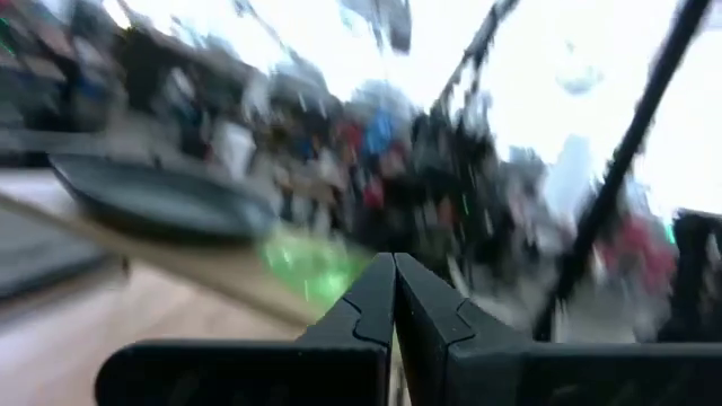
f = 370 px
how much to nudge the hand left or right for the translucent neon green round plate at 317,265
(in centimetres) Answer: Approximately 5.7cm left.
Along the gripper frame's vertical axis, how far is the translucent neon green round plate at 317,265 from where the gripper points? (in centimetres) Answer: It's 12.3cm down in the gripper's frame.
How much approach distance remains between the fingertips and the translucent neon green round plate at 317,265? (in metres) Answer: The translucent neon green round plate at 317,265: 0.223m.
